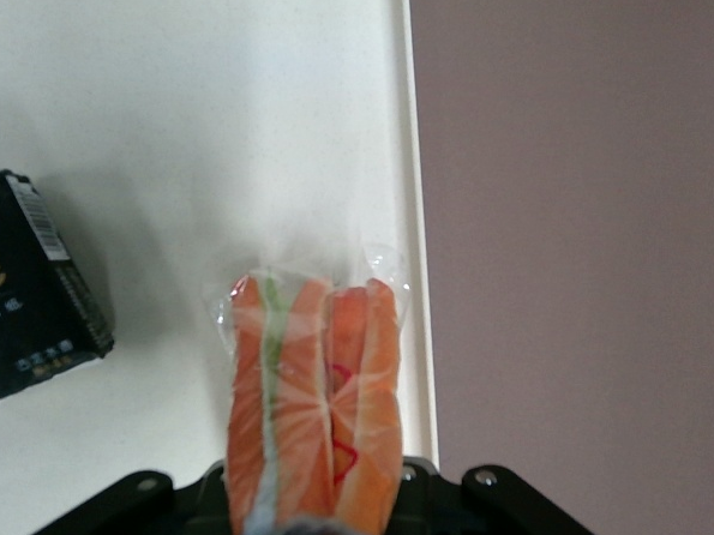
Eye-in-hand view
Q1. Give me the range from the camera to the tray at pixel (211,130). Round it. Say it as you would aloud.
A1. Twenty centimetres

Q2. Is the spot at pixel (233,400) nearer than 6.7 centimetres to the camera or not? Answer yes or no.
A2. No

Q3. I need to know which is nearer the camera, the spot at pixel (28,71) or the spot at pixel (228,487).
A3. The spot at pixel (228,487)

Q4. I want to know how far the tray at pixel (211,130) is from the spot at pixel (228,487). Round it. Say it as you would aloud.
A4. Fifteen centimetres

